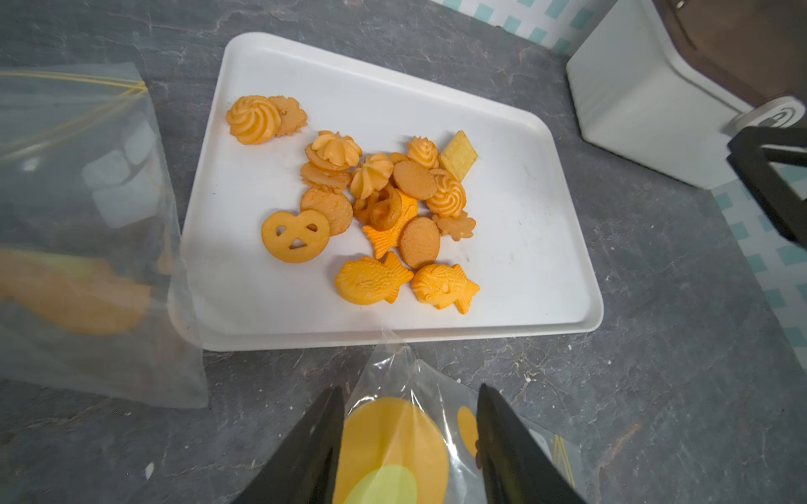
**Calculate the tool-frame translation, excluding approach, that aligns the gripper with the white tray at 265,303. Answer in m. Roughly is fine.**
Left 0.10 meters; down 0.04 meters

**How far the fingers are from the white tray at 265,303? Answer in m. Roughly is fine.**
Around 0.14 meters

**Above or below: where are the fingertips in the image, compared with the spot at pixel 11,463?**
Above

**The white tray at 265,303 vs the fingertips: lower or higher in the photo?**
Higher

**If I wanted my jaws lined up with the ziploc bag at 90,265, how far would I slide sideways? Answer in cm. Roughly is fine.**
Left 19 centimeters

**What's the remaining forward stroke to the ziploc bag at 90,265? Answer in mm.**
Around 86 millimeters

